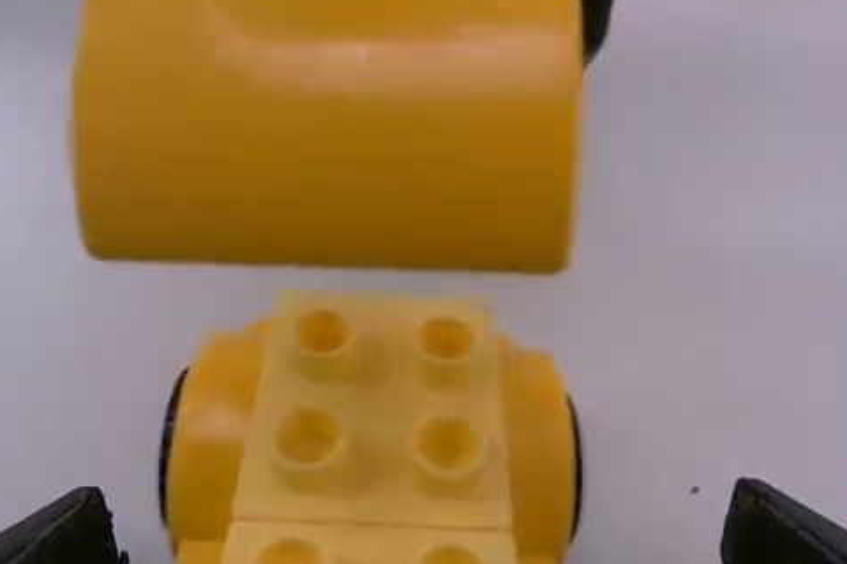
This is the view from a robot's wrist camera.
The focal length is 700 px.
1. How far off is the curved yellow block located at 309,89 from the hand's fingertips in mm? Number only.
68
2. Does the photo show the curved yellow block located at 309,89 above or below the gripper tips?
above
